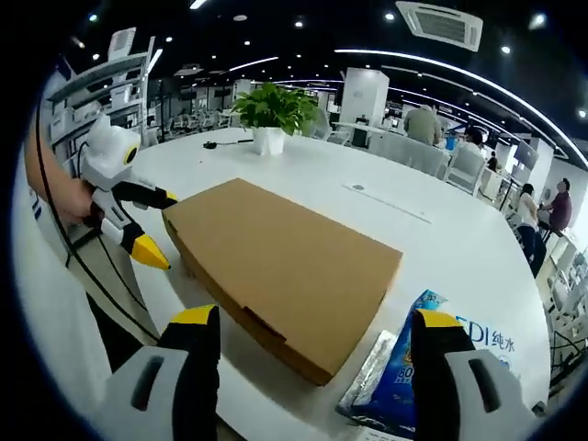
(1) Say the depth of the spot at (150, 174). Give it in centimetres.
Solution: The spot at (150, 174) sits about 59 centimetres away.
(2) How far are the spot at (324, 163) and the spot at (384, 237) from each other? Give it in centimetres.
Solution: Just about 50 centimetres.
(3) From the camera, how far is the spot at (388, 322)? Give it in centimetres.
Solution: Depth: 22 centimetres.
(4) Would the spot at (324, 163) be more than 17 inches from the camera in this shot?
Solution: Yep.
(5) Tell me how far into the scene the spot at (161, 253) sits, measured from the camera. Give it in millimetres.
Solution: The spot at (161, 253) sits about 166 millimetres away.
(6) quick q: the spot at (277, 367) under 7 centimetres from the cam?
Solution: Nope.
